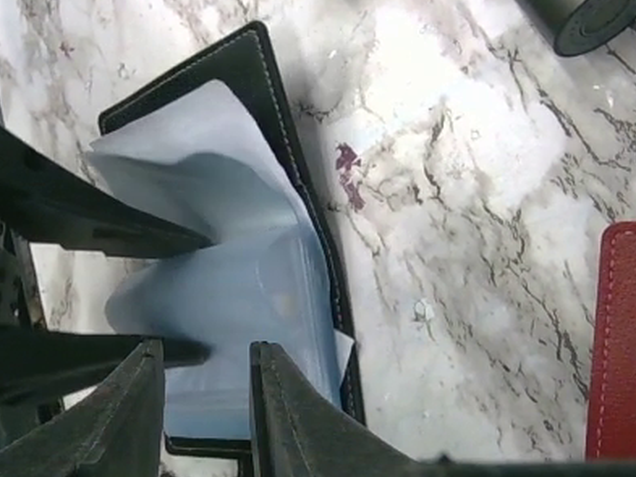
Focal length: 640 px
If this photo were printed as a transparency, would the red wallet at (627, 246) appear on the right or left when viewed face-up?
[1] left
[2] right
2
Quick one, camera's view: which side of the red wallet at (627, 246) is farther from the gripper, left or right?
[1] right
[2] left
1
